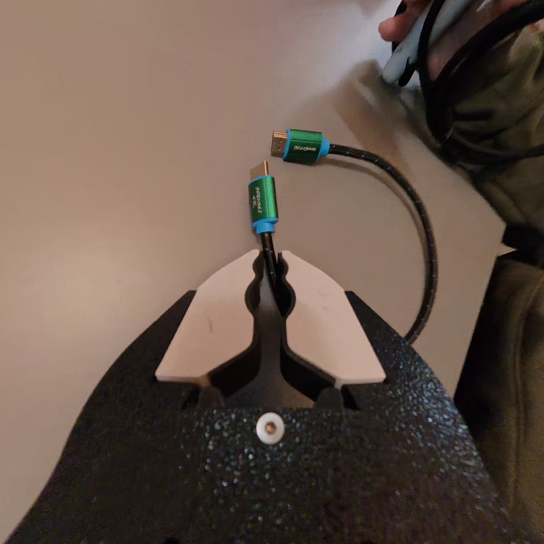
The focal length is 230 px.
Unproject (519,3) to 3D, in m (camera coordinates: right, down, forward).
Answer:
(0.151, -0.164, 0.139)

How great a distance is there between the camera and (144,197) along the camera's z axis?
0.131 metres

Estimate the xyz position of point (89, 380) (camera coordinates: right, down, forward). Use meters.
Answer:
(-0.087, 0.052, 0.109)

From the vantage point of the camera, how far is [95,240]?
119 mm

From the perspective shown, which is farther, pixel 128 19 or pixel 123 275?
pixel 128 19

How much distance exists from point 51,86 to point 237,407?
20.3 cm

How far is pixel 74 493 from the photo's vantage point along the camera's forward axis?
4.2 cm

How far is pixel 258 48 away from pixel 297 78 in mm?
37

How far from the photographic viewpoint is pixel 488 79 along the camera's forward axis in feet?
0.686

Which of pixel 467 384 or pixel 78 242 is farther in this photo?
pixel 467 384

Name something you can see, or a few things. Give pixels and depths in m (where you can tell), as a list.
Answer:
- grey table (118, 146): 0.130 m
- black braided HDMI cable (268, 250)

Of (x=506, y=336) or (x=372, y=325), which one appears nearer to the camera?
(x=372, y=325)

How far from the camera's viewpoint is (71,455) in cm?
4.8

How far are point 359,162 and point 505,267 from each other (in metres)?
0.230

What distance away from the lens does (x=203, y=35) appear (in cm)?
16.2

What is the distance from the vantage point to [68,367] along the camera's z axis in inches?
4.22

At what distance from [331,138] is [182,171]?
12.8 centimetres

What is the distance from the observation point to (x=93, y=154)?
0.125 metres
